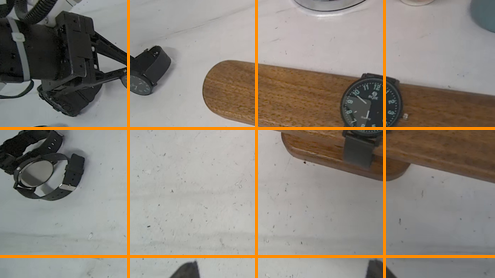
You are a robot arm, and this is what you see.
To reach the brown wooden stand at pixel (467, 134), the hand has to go right.
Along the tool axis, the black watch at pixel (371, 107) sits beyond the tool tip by 0.10 metres.
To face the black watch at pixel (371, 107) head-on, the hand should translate 0.06 metres right and 0.03 metres up.
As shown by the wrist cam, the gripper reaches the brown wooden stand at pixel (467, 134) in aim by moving up.
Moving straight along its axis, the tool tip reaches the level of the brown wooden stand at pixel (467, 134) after 0.07 metres.
